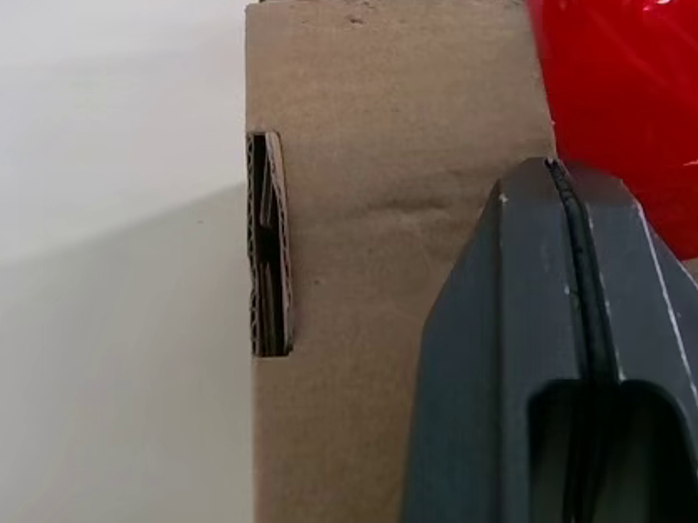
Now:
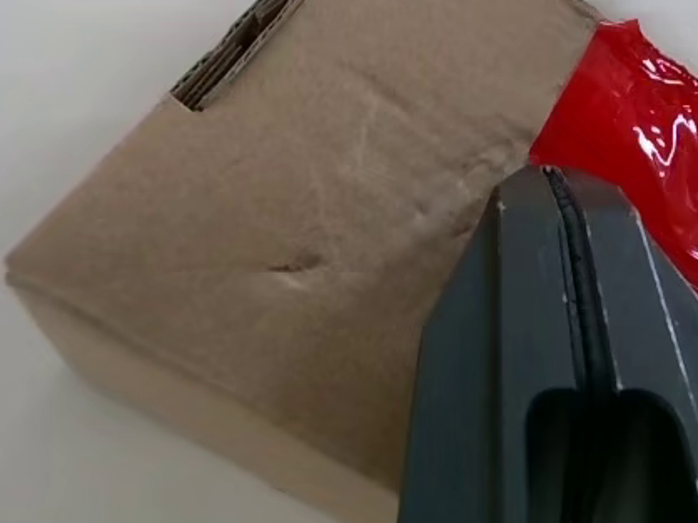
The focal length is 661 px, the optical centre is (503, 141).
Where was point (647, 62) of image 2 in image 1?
moved
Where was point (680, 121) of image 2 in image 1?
moved
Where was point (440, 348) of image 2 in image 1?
on the gripper
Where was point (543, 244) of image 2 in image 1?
on the gripper
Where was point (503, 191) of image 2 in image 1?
on the gripper
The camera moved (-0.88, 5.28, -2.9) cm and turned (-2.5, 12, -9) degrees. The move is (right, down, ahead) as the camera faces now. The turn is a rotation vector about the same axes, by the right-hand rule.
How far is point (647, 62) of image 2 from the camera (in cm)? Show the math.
Match in image 1: it moved, so can't triangulate
Estimated depth ≈ 13.0 cm
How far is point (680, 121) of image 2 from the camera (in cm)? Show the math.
Match in image 1: it moved, so can't triangulate
Estimated depth ≈ 12.6 cm
